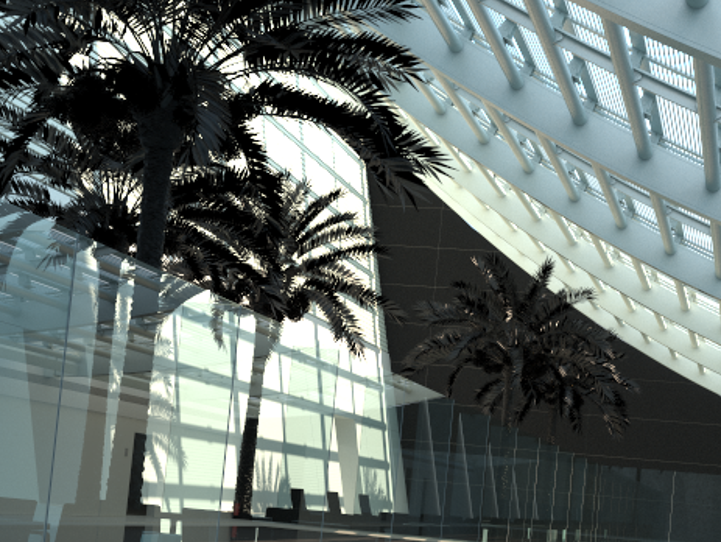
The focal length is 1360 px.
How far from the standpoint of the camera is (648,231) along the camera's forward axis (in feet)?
75.5

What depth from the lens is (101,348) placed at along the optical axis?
30.6 ft

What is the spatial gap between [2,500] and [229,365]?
3.48m

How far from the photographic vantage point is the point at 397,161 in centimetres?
1201

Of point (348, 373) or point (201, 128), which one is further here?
point (348, 373)

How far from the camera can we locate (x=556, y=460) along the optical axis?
99.6 ft

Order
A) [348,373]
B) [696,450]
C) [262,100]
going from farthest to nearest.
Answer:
[696,450]
[348,373]
[262,100]

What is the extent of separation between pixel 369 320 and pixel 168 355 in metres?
31.5

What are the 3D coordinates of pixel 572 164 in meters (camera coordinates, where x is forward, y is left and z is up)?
(20.60, -3.20, 1.61)

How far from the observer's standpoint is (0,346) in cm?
816

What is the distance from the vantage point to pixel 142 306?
9903 mm

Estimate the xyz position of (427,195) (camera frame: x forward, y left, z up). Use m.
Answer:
(44.04, -2.18, 2.38)

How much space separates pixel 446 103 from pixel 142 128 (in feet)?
40.5

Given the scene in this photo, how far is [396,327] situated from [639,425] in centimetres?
836

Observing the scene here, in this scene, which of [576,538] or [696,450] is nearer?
[576,538]

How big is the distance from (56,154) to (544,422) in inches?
1049

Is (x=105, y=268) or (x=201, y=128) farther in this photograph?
(x=201, y=128)

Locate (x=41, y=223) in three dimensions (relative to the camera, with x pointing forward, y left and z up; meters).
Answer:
(8.56, 1.90, 0.26)

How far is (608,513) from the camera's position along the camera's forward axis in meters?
39.3

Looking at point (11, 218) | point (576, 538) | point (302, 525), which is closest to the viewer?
point (11, 218)

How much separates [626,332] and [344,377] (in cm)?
2762

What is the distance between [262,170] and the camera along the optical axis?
14.5m

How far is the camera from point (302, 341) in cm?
1322
